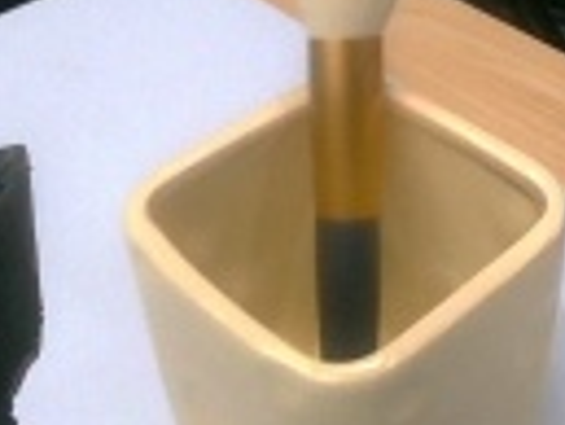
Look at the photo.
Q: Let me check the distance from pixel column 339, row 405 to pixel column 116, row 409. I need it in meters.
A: 0.148 meters or so.
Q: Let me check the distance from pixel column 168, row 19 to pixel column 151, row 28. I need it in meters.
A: 0.011 meters or so.
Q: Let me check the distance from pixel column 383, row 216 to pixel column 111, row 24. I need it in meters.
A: 0.265 meters or so.
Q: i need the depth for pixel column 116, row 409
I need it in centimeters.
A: It's about 31.6 centimeters away.
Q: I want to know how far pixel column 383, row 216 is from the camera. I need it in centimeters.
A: 26.8 centimeters from the camera.
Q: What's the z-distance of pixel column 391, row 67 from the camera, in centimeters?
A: Roughly 46.8 centimeters.
